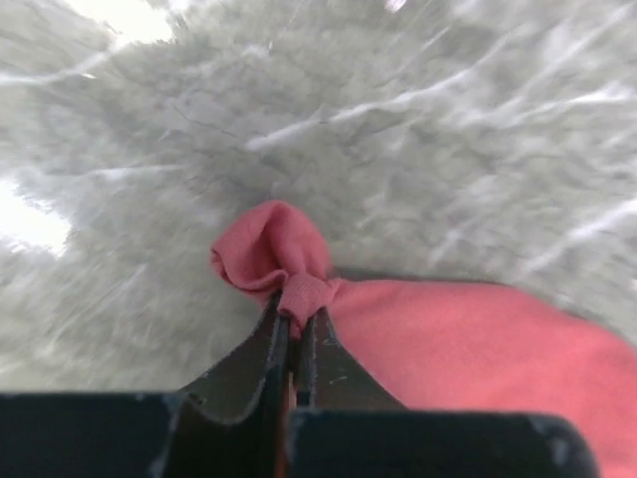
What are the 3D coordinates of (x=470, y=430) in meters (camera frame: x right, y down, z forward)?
(0.010, 0.013, 0.032)

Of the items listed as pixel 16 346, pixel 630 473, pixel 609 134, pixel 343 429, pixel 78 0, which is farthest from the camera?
pixel 630 473

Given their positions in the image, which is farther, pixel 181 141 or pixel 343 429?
pixel 181 141

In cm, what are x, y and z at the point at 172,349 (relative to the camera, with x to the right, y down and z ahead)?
(-5.1, 3.9, 17.0)

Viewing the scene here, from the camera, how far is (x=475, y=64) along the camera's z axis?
172mm

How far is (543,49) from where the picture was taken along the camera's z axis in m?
0.18

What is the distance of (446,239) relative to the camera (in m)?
0.19

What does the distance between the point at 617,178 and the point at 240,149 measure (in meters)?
0.16

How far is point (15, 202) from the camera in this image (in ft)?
0.47

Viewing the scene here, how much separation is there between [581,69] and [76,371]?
21.2 cm

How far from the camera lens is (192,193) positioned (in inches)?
6.19

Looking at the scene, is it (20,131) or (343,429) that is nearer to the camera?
(343,429)

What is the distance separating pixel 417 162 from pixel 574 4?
0.265ft

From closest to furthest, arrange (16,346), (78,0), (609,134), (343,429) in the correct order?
(343,429) → (78,0) → (16,346) → (609,134)

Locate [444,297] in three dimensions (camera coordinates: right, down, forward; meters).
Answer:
(0.048, 0.022, 0.185)

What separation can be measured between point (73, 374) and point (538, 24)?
0.661ft

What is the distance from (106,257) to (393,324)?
100 millimetres

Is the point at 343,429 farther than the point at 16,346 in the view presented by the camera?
No

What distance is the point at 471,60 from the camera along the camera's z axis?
17.2 centimetres

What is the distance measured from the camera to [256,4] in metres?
0.15

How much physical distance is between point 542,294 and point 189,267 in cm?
15.0

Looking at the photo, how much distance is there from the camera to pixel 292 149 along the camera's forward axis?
162mm

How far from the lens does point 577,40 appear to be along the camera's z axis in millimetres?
181
